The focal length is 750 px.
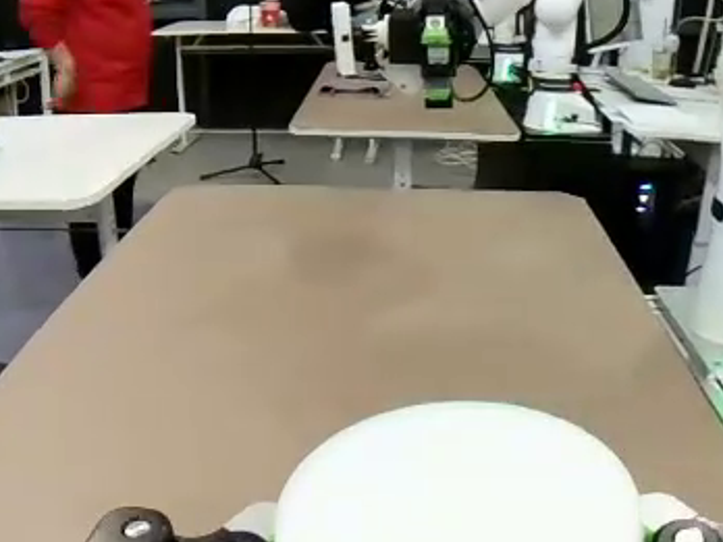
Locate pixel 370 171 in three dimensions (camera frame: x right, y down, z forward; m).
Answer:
(0.047, -0.551, 4.140)

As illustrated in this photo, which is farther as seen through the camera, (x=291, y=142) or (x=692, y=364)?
(x=291, y=142)

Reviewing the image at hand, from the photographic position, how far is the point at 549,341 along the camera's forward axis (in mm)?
657

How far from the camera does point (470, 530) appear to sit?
3.81 inches

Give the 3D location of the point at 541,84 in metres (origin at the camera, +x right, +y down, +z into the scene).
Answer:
(0.475, -0.501, 1.925)

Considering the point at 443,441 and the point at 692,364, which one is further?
the point at 692,364

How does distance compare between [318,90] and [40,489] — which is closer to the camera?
[40,489]

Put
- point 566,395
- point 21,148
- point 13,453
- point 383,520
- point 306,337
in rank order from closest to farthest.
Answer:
point 383,520 < point 13,453 < point 566,395 < point 306,337 < point 21,148

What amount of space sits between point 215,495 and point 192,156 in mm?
4201

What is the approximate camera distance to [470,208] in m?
0.99

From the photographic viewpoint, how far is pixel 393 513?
10.2cm

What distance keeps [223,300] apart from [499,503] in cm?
65.4

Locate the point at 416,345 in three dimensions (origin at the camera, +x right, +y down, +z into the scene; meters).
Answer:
(0.047, 0.065, 0.651)

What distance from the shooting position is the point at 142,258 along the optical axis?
839mm

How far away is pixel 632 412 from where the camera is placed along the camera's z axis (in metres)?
0.55

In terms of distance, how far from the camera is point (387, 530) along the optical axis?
10.0cm

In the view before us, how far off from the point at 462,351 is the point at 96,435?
1.016 feet

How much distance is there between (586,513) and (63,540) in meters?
0.41

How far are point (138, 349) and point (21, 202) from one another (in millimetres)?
547

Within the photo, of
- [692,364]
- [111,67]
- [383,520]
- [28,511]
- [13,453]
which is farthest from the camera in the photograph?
[111,67]

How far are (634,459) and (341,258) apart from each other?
426mm

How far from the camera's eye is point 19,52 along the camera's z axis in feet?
12.15

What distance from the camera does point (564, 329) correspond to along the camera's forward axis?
26.72 inches
